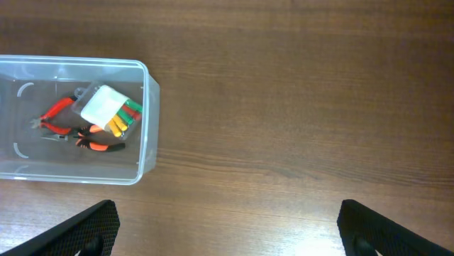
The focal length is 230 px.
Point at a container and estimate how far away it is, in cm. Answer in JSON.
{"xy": [40, 79], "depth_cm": 44.8}
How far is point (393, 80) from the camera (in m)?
0.43
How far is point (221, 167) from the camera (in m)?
0.43
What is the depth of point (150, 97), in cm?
37.8
